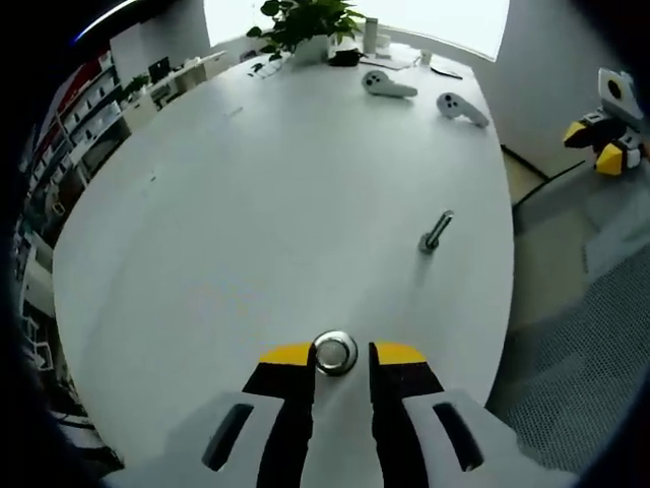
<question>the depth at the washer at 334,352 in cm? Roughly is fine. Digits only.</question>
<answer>16</answer>
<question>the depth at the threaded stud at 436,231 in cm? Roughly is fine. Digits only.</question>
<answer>18</answer>
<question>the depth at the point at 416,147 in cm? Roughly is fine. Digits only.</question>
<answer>30</answer>
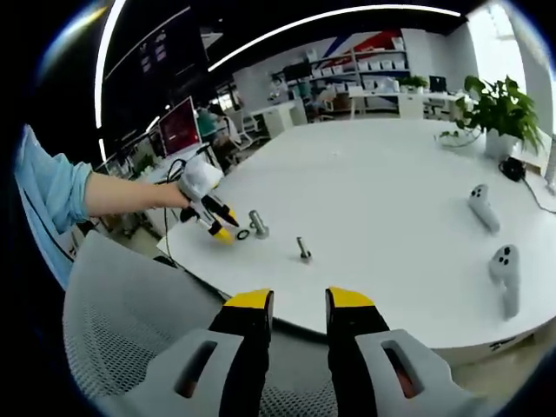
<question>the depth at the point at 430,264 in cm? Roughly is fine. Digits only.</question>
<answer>24</answer>
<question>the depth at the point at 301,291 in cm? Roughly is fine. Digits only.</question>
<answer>28</answer>
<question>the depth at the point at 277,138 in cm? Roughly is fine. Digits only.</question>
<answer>112</answer>
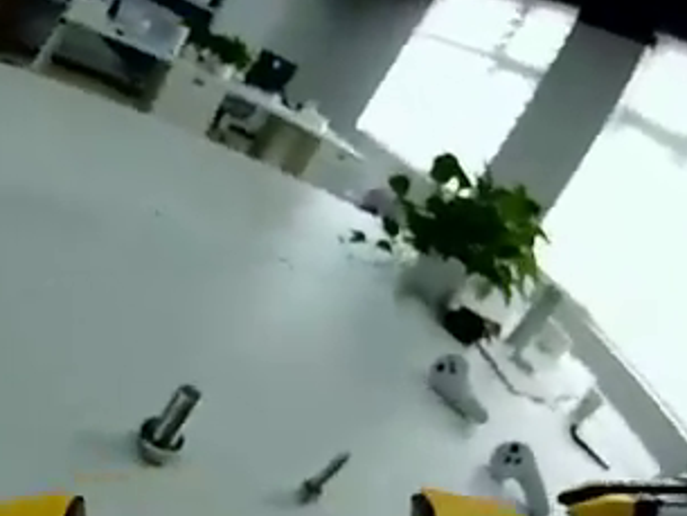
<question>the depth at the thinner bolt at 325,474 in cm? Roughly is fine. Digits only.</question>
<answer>37</answer>
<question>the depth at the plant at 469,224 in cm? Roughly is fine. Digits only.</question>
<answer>109</answer>
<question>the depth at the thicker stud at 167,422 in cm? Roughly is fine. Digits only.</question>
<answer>31</answer>
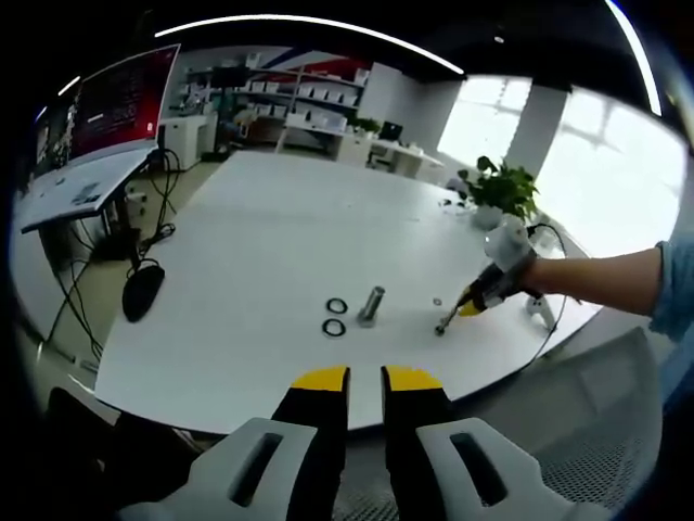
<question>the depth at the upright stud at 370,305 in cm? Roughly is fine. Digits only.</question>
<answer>34</answer>
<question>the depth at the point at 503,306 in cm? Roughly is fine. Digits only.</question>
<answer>51</answer>
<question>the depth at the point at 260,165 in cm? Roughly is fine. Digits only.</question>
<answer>84</answer>
